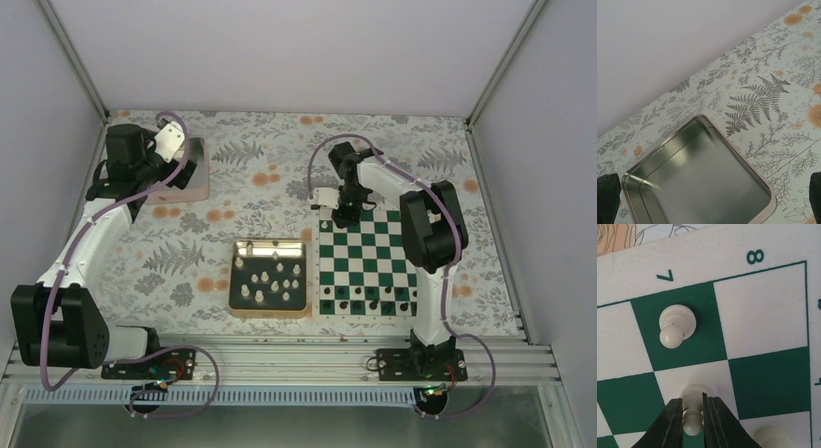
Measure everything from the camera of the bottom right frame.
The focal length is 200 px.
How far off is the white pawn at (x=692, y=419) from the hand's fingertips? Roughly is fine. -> 1 centimeter
